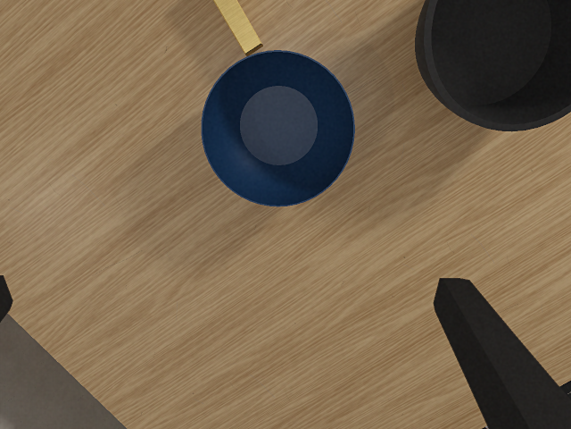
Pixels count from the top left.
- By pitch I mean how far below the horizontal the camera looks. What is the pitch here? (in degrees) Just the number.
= 73
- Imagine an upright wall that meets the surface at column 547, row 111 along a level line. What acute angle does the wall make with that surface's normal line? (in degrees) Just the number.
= 83
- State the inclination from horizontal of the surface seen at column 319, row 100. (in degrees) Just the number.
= 49
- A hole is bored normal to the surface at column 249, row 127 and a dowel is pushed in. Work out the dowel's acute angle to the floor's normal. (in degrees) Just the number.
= 0
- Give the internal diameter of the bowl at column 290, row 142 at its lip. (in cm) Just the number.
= 11.0
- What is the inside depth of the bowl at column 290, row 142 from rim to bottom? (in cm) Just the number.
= 4.9
